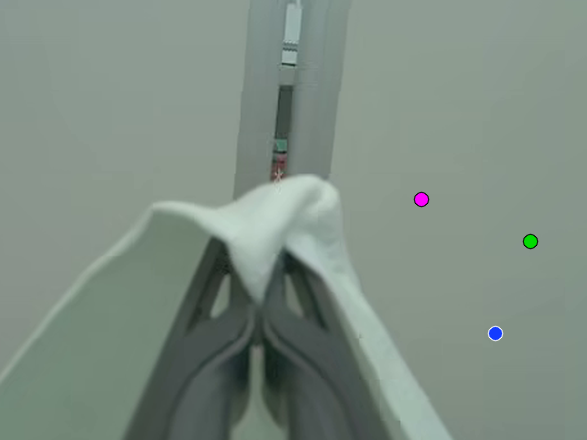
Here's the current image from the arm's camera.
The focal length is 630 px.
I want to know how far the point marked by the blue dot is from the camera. About 627 millimetres.
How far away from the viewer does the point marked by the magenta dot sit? 578 millimetres.
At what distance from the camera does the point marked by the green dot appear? Depth: 625 millimetres.
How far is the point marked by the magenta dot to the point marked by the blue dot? It comes to 158 millimetres.
